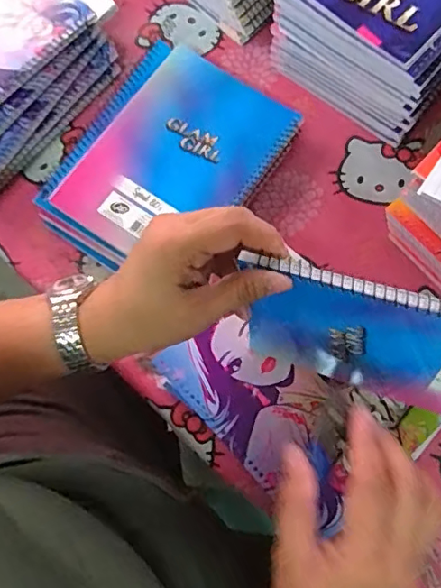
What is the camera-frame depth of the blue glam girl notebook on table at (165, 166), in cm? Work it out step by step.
Opposite edges: (234, 76), (94, 259)
Actual span across the view ≈ 21.6 cm
Span in pixels = √((234 − 94)² + (259 − 76)²) = 230 px
Focal length ≈ 530 px
Distance = focal length × actual span ÷ span in pixels = 530 × 21.6 ÷ 230 = 49.8 cm
